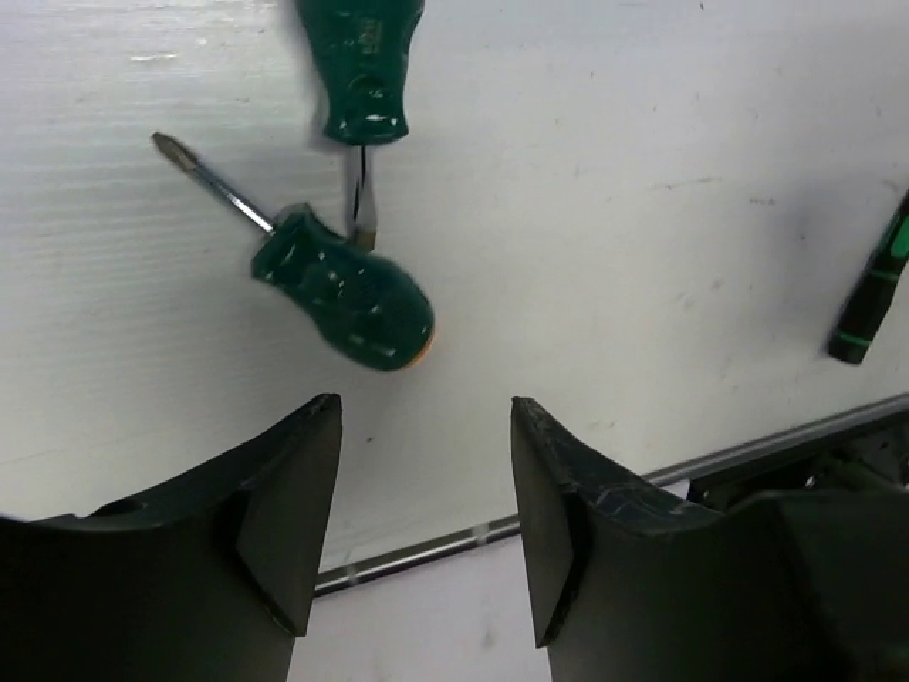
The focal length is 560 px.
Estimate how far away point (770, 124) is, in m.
0.225
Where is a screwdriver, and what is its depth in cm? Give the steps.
Location: (371, 311)
Opposite edges: (263, 281), (311, 210)
Size in pixels = √((311 − 263)² + (281 − 210)²) = 86 px
Actual size ≈ 2.6 cm
Depth = focal length × actual size ÷ size in pixels = 560 × 2.6 ÷ 86 = 16.9 cm
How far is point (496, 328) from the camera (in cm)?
22.4
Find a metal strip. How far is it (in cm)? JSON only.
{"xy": [348, 576], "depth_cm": 25.6}
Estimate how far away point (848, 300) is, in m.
0.295
